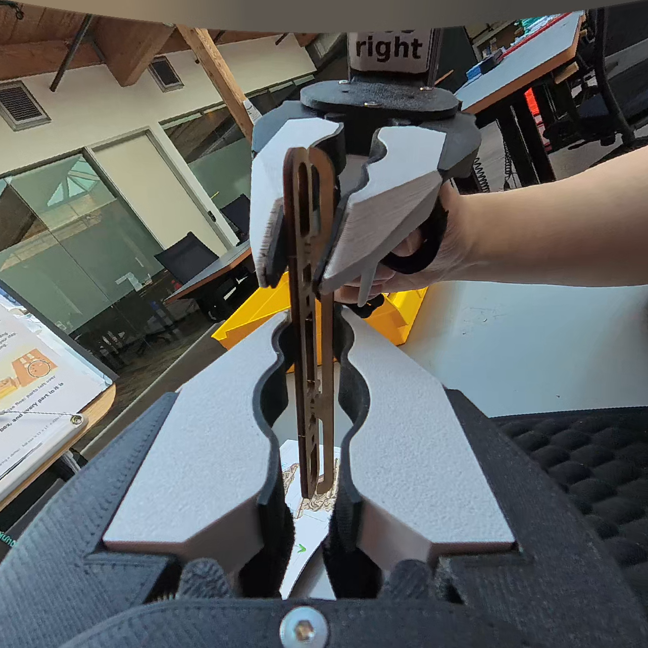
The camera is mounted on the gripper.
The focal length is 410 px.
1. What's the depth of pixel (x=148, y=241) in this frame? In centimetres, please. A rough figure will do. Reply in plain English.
Pixel (x=148, y=241) is at a depth of 497 centimeters.
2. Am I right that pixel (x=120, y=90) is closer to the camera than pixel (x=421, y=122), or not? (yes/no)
No
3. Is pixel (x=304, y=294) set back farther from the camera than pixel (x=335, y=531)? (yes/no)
No
